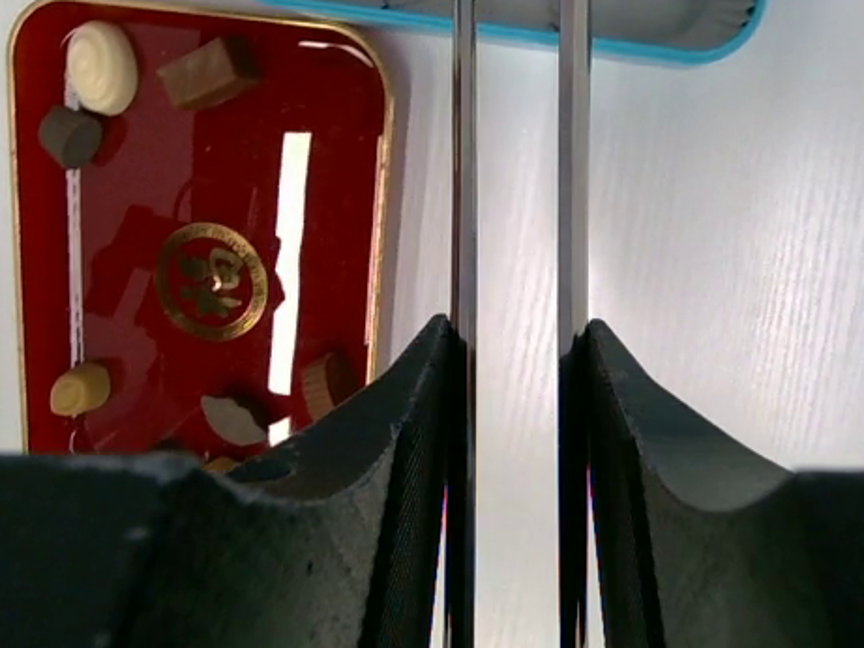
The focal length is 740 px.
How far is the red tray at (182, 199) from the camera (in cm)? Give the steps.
Real size ~ 16.3 cm
Opposite edges: (15, 223), (380, 235)
Size in the image = sqrt((380 - 15)**2 + (235 - 223)**2) = 365 px
Depth = focal length * real size / size in the image = 740 * 16.3 / 365 = 33.0 cm
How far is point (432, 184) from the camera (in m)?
0.31
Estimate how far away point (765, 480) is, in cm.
7.1
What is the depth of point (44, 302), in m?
0.33
